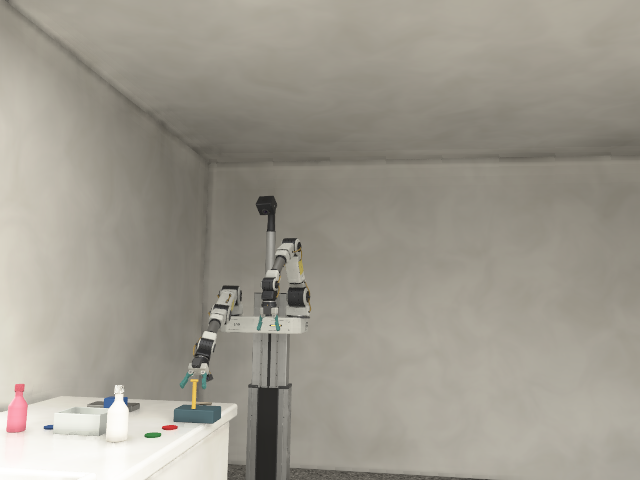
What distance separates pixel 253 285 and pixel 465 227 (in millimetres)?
1868

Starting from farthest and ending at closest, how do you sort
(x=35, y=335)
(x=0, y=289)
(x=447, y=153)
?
(x=447, y=153)
(x=35, y=335)
(x=0, y=289)

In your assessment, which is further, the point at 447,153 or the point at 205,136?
the point at 447,153

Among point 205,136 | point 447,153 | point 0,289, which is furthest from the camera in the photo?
point 447,153

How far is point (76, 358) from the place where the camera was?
279.8 cm

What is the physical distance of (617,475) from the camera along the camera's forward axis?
13.403 feet

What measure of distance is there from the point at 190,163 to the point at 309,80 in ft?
5.62

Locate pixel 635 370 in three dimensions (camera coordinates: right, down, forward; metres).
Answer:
(2.455, 1.015, 4.160)

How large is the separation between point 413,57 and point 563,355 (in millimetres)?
2796

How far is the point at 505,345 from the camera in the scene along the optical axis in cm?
430.7

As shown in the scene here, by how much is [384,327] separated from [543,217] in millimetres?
1589

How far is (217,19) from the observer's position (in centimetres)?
239.7

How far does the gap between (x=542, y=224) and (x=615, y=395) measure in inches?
56.52

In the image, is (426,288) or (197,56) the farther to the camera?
(426,288)

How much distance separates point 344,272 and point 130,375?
191.8 cm

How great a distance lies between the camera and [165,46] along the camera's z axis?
2.66 metres

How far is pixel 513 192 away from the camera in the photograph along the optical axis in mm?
4448

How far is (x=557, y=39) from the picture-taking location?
252.0 centimetres

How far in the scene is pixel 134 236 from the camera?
3.43 meters

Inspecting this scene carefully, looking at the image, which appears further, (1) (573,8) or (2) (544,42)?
(2) (544,42)

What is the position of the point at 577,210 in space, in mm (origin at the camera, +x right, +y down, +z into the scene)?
(2102, -241, 4364)

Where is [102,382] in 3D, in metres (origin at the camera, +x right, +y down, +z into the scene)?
(-1.241, 0.813, 3.051)

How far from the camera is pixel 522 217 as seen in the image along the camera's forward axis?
14.480ft
